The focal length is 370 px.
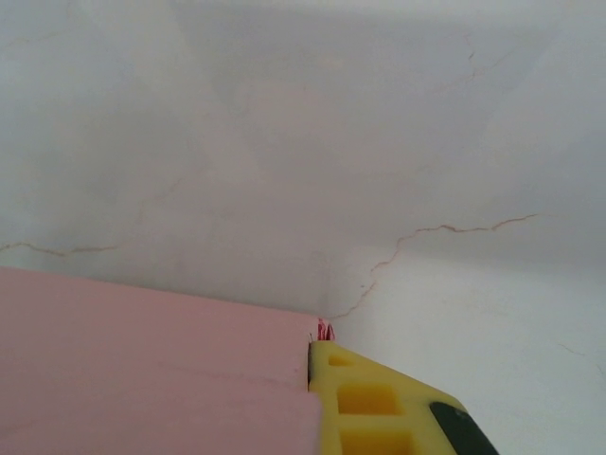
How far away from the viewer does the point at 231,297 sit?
0.664ft

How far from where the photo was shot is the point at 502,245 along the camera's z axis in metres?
0.194

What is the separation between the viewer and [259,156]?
0.219 metres

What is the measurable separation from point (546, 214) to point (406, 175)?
0.247 ft

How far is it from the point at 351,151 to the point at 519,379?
14.5 centimetres

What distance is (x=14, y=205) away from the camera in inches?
9.02

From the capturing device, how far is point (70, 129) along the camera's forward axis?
0.778ft

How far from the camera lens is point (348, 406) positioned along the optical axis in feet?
0.236

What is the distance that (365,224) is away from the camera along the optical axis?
20.4 cm

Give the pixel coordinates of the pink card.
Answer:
(142, 370)

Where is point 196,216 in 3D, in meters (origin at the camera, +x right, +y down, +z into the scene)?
(-0.060, -0.006, 0.215)

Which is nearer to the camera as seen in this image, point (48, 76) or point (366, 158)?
point (366, 158)

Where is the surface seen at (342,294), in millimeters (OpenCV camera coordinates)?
(22, 35, 197)

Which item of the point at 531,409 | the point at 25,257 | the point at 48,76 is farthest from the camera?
the point at 48,76

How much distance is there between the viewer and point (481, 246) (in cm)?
19.5

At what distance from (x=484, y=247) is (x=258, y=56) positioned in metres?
0.176

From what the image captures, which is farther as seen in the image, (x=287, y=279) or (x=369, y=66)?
(x=369, y=66)

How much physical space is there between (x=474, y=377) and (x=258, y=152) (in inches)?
6.55
